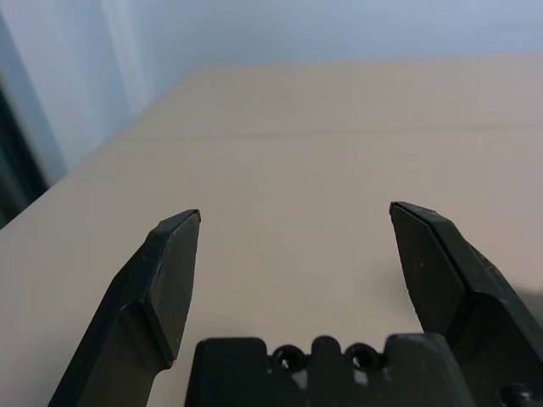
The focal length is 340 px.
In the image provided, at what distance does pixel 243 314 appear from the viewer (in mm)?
239

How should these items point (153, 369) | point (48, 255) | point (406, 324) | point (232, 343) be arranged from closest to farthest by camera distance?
point (232, 343) → point (153, 369) → point (406, 324) → point (48, 255)

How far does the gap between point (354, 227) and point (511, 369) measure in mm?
236

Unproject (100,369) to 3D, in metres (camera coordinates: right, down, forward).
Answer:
(-0.034, 0.032, 0.065)

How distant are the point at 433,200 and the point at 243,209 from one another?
185 millimetres

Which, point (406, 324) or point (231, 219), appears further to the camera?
point (231, 219)

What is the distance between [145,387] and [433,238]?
0.084 meters

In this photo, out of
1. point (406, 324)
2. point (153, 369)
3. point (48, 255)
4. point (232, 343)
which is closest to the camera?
point (232, 343)

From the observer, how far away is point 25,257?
300 millimetres

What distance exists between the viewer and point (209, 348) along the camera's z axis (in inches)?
2.39

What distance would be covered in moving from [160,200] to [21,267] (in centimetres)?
13.9

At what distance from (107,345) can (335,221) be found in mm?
260

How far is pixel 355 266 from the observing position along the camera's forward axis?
26.5 centimetres

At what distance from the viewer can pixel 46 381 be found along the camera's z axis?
19.8 centimetres

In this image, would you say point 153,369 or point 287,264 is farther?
point 287,264

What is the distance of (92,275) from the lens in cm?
27.8

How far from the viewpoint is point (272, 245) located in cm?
29.5

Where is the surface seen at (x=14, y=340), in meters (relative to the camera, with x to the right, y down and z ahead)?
(-0.177, 0.092, 0.223)

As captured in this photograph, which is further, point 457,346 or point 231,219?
point 231,219

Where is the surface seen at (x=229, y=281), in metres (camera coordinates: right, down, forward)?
(-0.036, 0.061, 0.267)

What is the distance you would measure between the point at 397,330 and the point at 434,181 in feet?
0.632

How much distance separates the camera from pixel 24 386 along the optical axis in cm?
19.6

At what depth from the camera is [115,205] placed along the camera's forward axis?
0.374 metres
